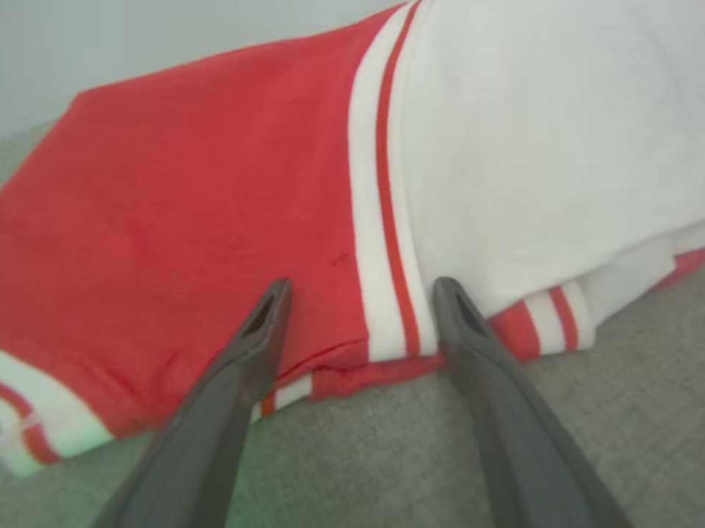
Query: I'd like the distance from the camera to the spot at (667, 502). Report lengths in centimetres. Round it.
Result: 7
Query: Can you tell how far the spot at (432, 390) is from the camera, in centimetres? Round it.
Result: 9
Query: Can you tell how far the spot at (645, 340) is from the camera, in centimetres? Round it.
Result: 10
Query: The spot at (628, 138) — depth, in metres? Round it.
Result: 0.10
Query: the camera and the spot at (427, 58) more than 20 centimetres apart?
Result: No.
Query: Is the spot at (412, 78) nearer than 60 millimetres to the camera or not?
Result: No.
